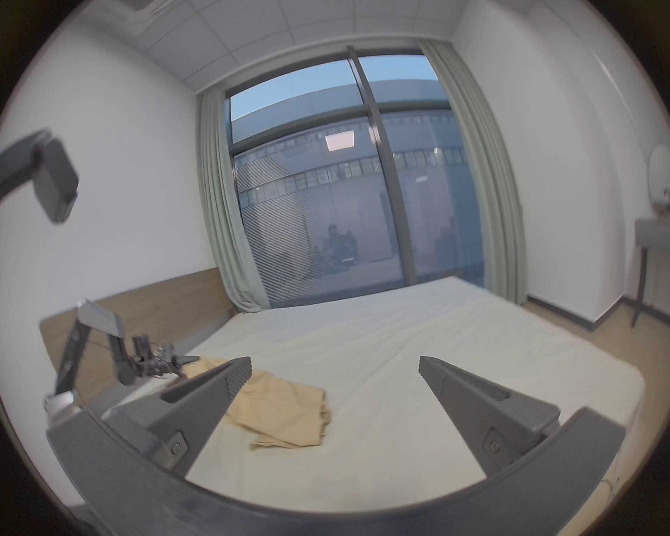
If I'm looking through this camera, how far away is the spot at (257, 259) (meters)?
1.63

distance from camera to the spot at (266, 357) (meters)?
0.78

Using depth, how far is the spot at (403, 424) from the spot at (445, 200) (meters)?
1.55

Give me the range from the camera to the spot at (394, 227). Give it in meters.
1.50

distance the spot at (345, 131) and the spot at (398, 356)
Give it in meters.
1.73

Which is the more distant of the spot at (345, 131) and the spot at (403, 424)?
spot at (345, 131)

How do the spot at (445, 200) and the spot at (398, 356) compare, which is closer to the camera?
spot at (398, 356)

